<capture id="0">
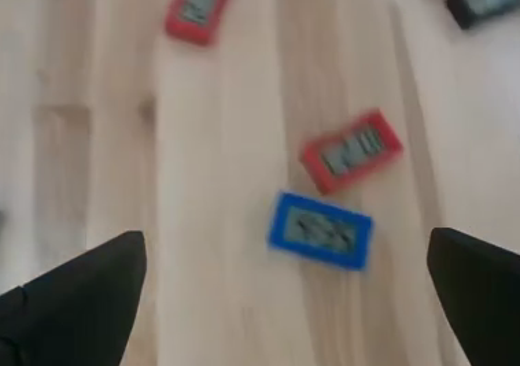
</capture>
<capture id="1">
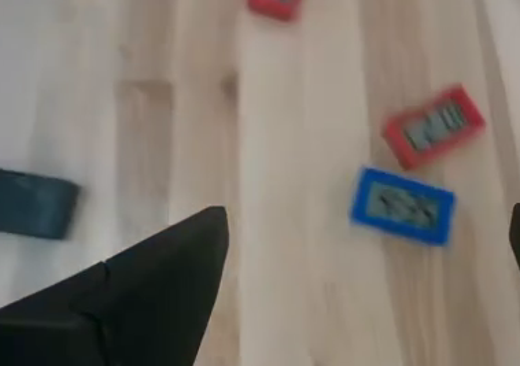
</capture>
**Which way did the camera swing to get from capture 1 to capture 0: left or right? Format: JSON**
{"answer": "right"}

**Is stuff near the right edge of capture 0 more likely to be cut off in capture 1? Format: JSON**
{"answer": "yes"}

